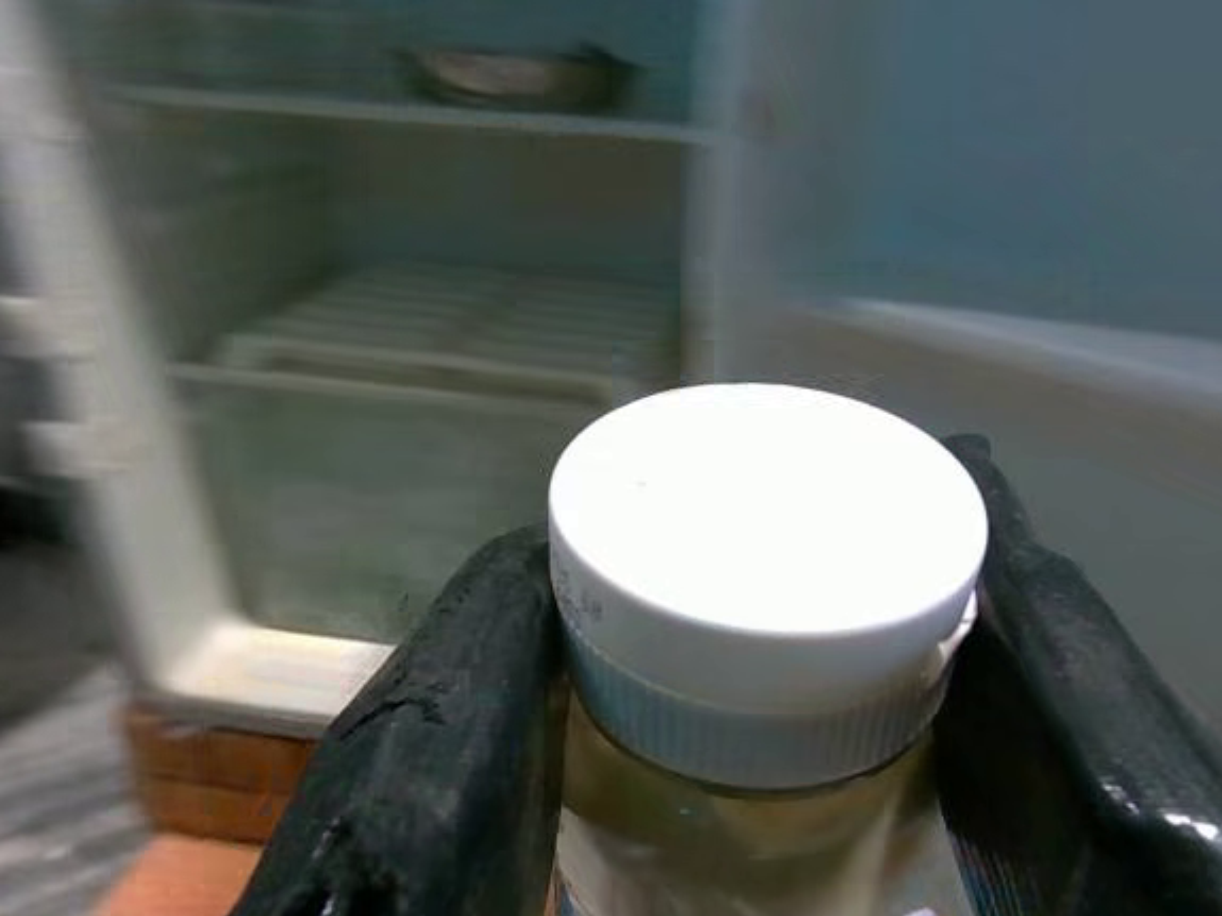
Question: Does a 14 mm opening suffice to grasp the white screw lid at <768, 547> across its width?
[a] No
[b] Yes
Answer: a

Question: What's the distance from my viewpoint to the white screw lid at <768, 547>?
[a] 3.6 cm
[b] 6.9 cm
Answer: b

